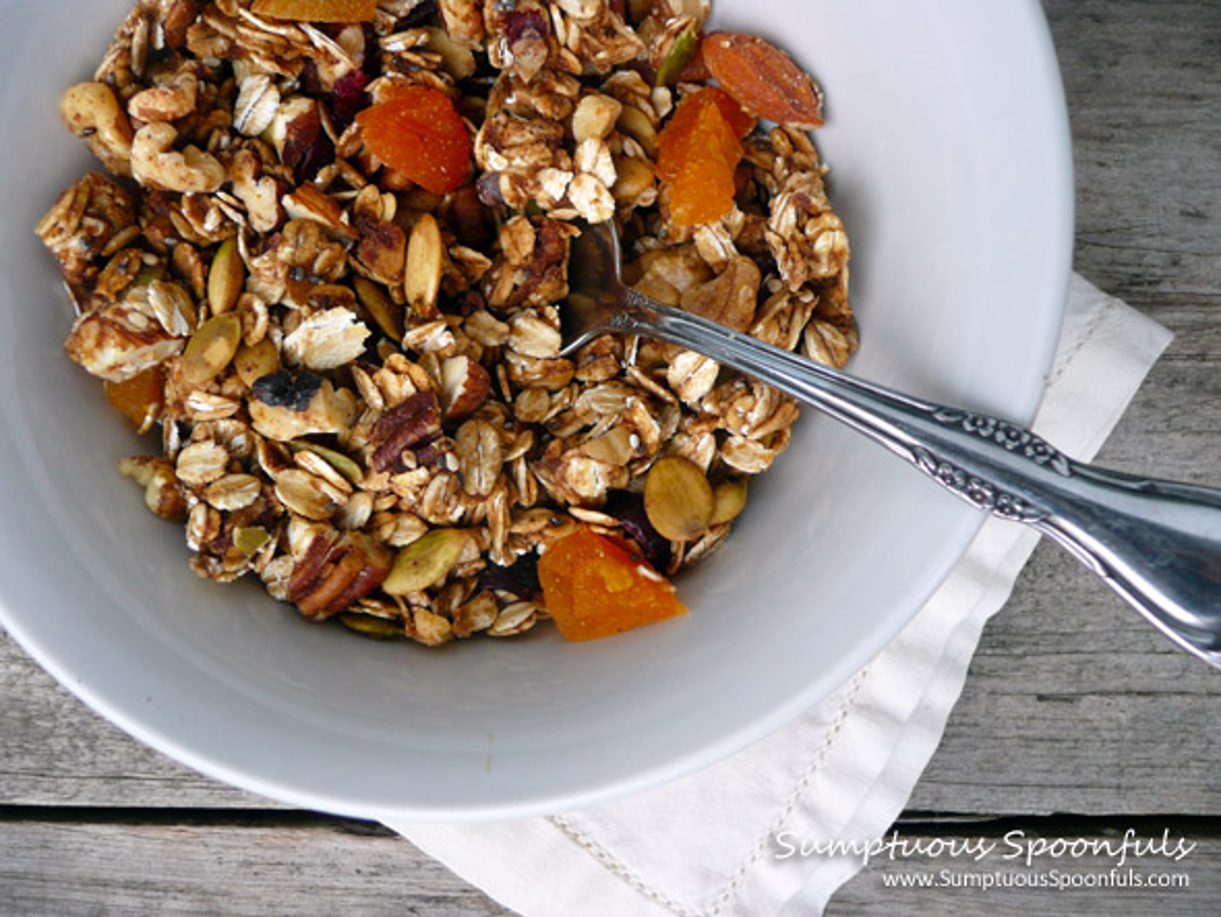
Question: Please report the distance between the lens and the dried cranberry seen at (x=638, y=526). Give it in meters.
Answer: 0.24 meters or so.

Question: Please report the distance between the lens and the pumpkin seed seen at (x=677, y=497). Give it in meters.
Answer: 0.24 meters or so.

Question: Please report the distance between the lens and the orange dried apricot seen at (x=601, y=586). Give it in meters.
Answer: 0.24 meters or so.

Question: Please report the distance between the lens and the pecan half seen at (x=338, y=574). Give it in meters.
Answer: 0.24 meters or so.

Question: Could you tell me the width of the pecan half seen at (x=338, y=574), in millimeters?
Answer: My estimate is 12 millimeters.

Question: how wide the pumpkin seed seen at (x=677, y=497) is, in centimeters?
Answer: Something like 1 centimeter.

